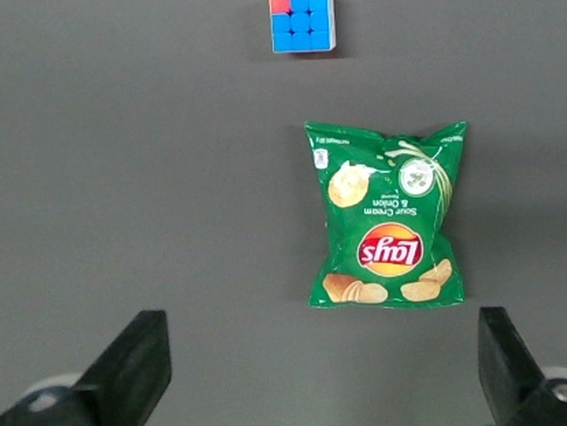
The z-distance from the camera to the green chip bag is fifty-three centimetres.
